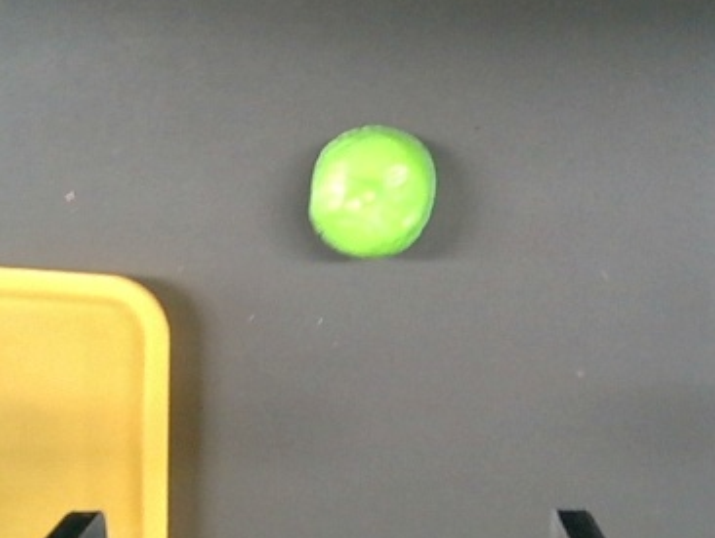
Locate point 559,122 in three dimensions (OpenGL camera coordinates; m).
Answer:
(0.119, 0.086, -0.444)

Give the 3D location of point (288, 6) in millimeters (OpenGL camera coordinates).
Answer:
(-40, 153, -441)

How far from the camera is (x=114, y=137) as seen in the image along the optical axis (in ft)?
1.50

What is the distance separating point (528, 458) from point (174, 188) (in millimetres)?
277

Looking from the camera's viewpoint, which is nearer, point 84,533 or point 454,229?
point 84,533

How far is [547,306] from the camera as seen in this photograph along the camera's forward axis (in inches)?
18.18

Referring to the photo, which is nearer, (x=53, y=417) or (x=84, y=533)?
(x=84, y=533)

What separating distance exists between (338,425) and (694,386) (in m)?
0.22

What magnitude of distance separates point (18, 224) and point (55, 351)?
8.3 cm

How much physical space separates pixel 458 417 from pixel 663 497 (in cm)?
14.2

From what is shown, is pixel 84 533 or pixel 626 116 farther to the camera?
pixel 626 116

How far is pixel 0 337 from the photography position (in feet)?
1.57

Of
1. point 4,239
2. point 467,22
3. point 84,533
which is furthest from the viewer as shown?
point 4,239

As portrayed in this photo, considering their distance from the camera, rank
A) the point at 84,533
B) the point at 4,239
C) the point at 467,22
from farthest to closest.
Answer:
the point at 4,239
the point at 467,22
the point at 84,533

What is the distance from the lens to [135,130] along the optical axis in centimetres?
45.6

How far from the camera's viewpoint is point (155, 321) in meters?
0.45

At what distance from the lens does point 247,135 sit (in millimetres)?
454

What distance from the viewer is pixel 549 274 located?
0.46 meters

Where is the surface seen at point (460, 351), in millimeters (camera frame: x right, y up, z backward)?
(64, -51, -469)

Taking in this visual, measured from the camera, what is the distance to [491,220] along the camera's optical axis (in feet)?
1.49

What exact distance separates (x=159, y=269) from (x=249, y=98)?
4.65 inches

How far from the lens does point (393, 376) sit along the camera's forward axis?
0.47m

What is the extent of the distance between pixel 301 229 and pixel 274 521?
191 millimetres
